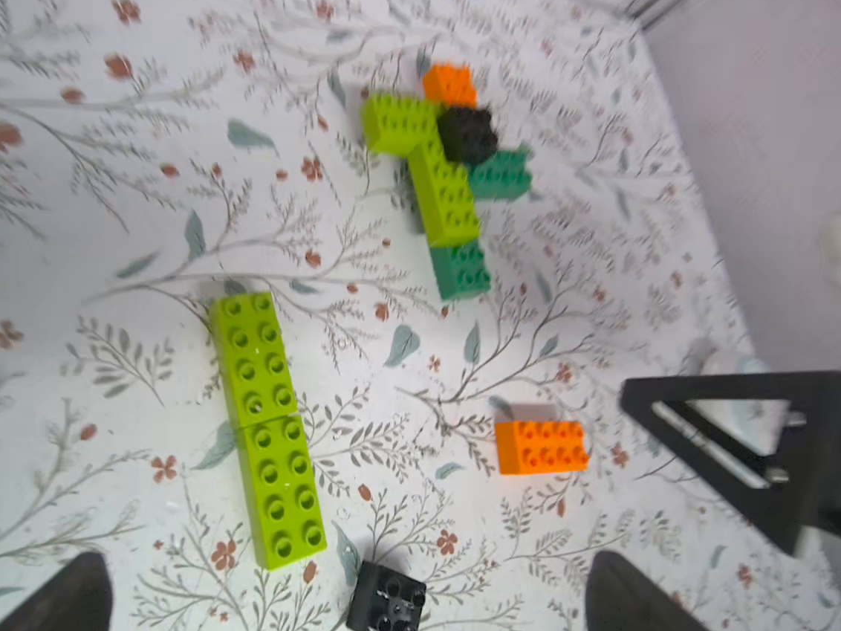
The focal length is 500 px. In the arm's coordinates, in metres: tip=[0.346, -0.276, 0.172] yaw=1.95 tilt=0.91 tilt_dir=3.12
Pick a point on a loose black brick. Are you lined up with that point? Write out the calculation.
Loose black brick: pixel (388, 605)
Going straight down, the gripper lands at: (191, 519)
Offset right in the picture ≈ 0.101 m
Offset up in the picture ≈ -0.041 m
Picture right, in the arm's axes = (cos(yaw), sin(yaw)) = (cos(1.95), sin(1.95)) = (-0.370, 0.929)
Picture up, in the arm's axes = (-sin(yaw), cos(yaw)) = (-0.929, -0.370)
Move = offset right * picture right + offset up * picture up = 0.101 * (-0.370, 0.929) + (-0.041) * (-0.929, -0.370) = (0.001, 0.109) m
Target = tip + move = (0.346, -0.276) + (0.001, 0.109) = (0.347, -0.167) m
Length of the move = sqrt(0.001^2 + 0.109^2) = 0.109 m
Lined up (within 0.02 m)? 0.109 >= 0.02, so no
